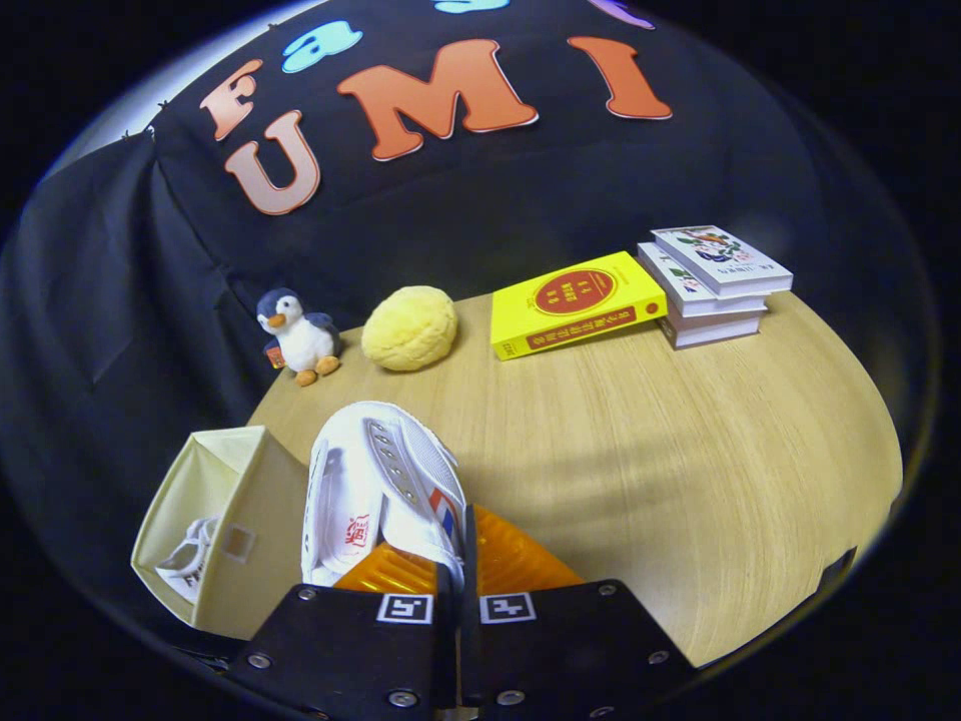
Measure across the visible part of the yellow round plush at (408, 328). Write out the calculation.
Real size ≈ 15.0 cm
Edges: (363, 328), (457, 328)
Size in pixels = 457 - 363 = 94 px
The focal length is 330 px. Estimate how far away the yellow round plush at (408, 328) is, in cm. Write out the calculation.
Depth = focal length × real size / size in pixels = 330 × 15.0 / 94 = 52.7 cm
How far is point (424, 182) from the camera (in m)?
0.569
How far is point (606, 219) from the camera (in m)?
0.546
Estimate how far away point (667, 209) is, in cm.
48.8
